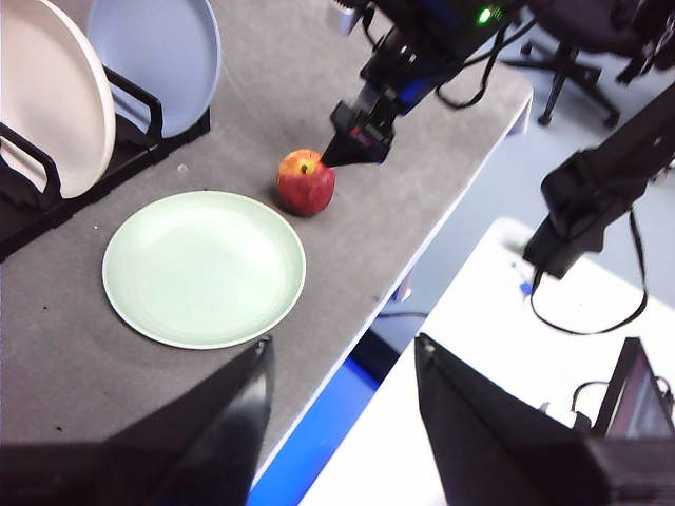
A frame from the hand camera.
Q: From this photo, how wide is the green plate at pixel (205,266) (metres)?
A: Around 0.200 metres across.
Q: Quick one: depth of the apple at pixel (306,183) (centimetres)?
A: Depth: 54.8 centimetres.
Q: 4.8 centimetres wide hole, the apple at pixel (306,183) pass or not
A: Nope
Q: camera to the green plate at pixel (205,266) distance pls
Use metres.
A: Roughly 0.512 metres.
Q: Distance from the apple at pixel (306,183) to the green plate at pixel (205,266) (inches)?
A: About 5.7 inches, straight-line.
